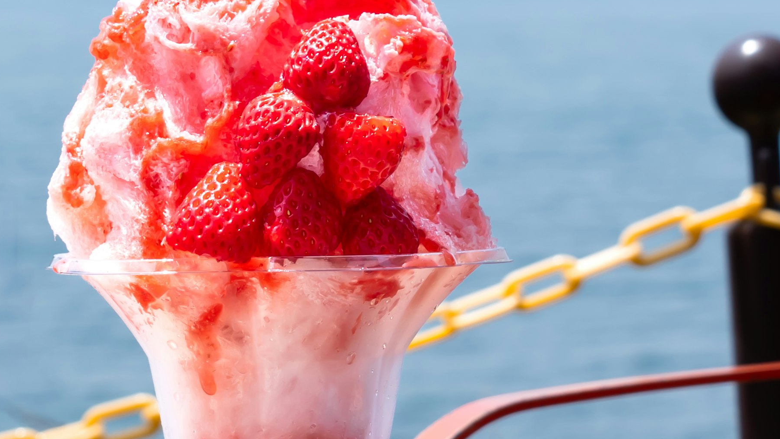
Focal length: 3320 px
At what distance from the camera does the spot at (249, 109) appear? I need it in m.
1.029 metres

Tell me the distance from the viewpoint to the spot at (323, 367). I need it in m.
1.035 metres

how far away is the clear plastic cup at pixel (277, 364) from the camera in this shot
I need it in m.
1.032 metres

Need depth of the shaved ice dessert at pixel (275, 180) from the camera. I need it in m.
1.021 metres

